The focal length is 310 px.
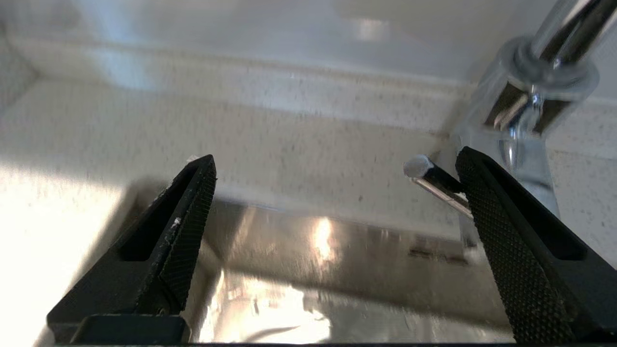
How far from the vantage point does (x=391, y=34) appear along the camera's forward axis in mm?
239

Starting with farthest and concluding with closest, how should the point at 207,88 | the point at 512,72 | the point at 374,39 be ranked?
the point at 207,88, the point at 374,39, the point at 512,72

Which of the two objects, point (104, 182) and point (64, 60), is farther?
point (64, 60)

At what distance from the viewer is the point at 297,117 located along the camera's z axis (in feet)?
0.993

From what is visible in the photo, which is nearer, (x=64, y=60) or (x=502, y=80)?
(x=502, y=80)

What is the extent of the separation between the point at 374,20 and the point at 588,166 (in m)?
0.219

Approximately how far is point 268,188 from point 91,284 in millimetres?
199

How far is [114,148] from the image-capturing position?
28.2 cm

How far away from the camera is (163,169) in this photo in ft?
0.894

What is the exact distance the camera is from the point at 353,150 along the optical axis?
0.286m

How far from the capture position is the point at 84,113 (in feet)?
0.987

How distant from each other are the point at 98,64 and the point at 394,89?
0.982 feet

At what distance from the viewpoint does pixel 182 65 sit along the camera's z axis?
1.016 feet

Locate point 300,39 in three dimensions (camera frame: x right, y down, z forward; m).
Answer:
(-0.008, -0.116, 0.263)

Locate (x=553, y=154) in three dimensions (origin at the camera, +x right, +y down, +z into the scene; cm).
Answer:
(21.5, -2.1, 27.3)

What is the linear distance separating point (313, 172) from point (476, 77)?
155mm

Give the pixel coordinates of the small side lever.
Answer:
[434,180]

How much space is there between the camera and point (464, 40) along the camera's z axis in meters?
0.228
